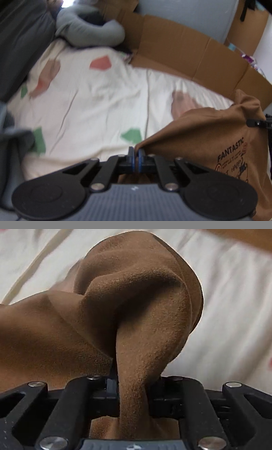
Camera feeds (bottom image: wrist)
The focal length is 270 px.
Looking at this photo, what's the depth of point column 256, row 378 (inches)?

9 inches

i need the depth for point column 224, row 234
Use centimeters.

37 centimeters

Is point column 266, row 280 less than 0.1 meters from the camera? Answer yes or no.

no

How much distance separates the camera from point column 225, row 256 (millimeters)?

315 millimeters

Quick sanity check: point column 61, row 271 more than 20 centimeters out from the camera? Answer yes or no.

yes

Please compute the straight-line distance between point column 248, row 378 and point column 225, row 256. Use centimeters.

16 centimeters

